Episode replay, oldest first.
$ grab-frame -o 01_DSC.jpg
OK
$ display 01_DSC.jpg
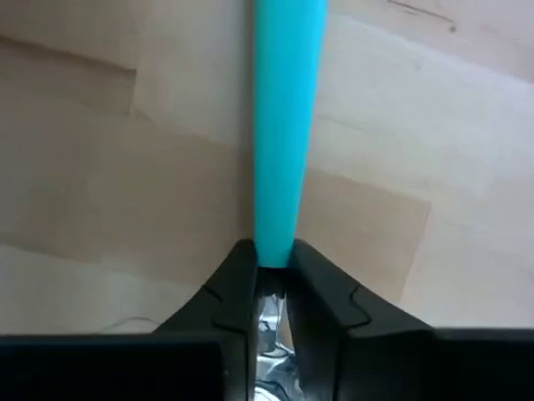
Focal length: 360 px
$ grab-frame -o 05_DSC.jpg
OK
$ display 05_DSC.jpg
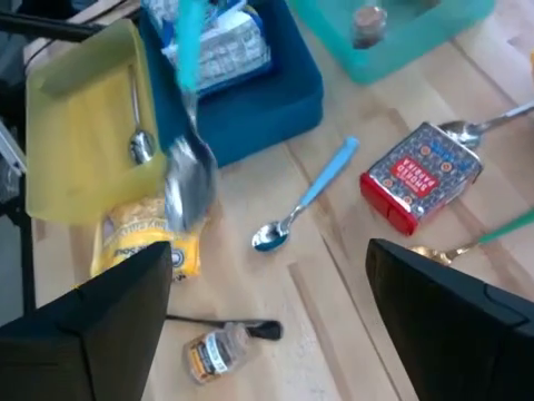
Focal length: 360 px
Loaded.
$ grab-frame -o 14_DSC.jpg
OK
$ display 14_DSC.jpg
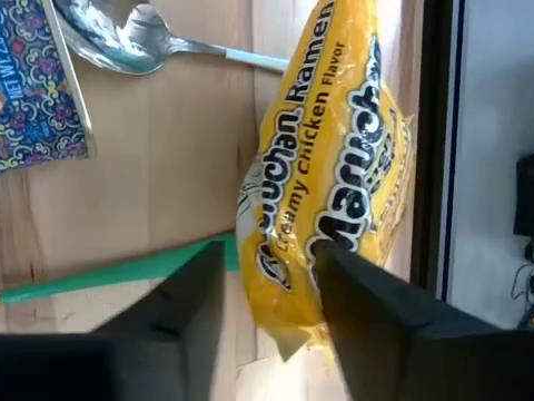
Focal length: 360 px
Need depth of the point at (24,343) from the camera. The camera is 3.4 cm from the point at (24,343).
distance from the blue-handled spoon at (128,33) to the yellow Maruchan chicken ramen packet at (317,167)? About 8.4 cm apart.
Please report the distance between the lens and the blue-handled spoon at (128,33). Looks like 12.7 cm.
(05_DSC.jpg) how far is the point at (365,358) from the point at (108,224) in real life Somewhere around 30.0 cm.
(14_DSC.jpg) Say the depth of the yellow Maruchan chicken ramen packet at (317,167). I'd say 11.3 cm.
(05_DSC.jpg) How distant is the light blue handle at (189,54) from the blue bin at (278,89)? Estimated: 26.7 cm.
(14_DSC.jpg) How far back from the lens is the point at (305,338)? 9.7 cm, roughly.
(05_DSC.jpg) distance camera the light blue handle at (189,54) 19.7 cm from the camera.
